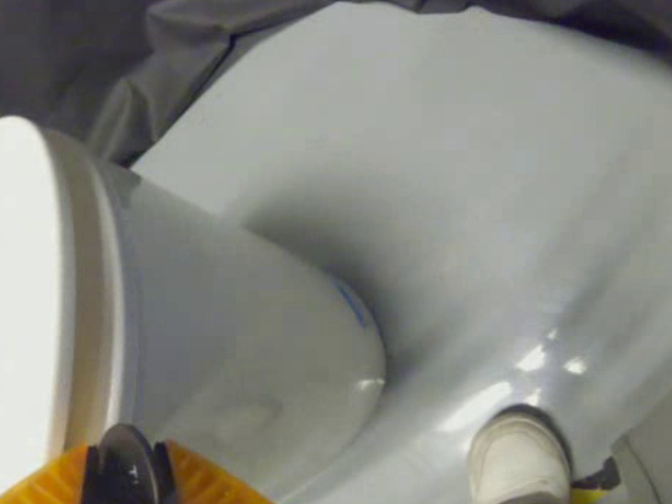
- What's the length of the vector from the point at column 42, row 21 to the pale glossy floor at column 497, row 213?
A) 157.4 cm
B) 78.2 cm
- B)
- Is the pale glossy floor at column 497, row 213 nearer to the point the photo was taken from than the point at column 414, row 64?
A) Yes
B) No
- A)
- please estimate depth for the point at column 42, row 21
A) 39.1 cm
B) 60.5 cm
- B)
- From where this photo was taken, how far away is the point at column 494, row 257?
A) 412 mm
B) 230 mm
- A)
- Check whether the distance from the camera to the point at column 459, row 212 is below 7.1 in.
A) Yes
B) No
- B)
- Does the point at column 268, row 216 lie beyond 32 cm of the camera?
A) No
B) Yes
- B)
